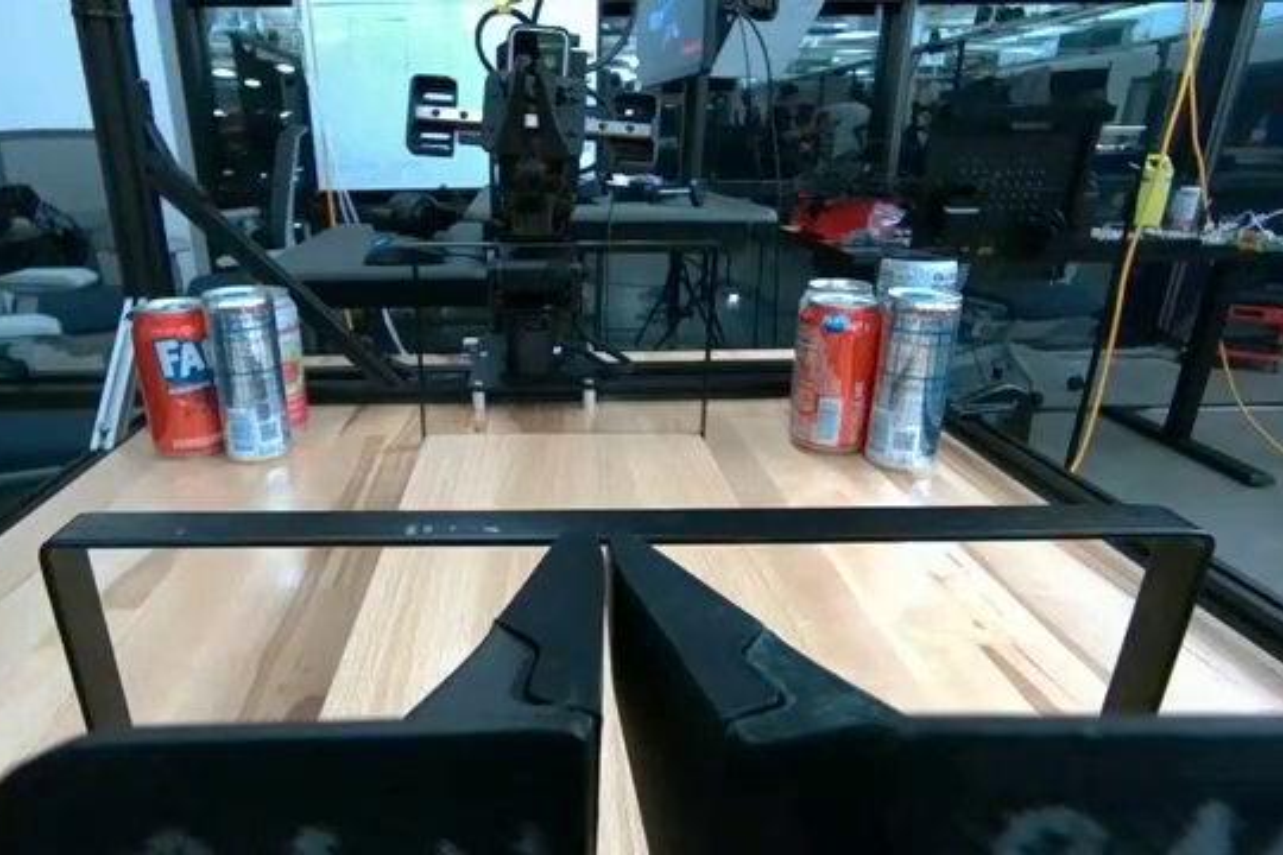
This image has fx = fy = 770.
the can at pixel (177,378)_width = 6 cm
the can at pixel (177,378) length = 12 cm
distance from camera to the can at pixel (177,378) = 60 cm
